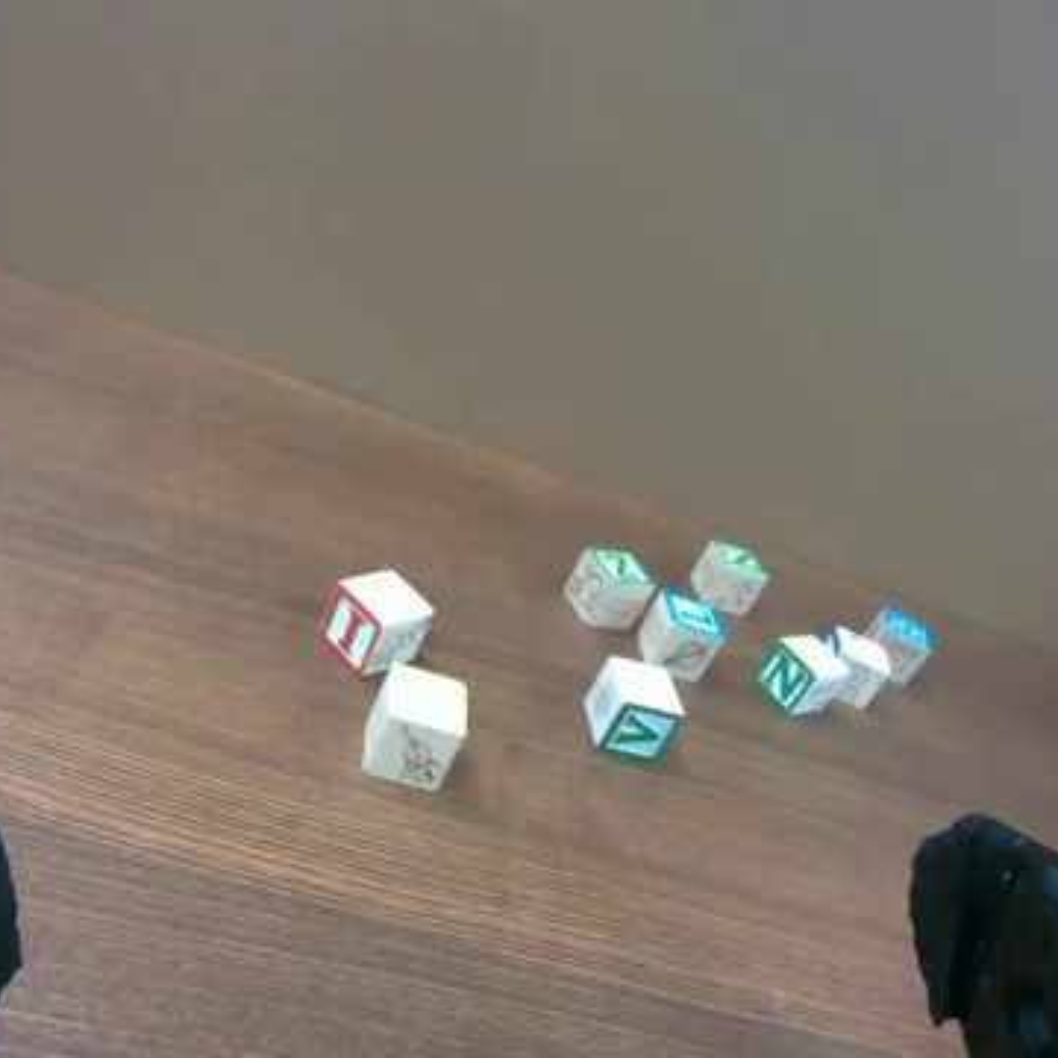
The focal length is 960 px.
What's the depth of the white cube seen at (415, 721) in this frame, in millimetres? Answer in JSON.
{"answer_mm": 335}
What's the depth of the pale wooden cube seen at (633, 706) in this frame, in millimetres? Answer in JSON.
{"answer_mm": 398}
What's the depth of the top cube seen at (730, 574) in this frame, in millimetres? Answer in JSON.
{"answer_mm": 554}
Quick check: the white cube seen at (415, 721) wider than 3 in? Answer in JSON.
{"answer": false}
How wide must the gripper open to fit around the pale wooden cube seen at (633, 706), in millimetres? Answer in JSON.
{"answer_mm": 42}
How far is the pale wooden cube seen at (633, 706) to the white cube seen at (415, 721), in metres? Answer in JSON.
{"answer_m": 0.107}
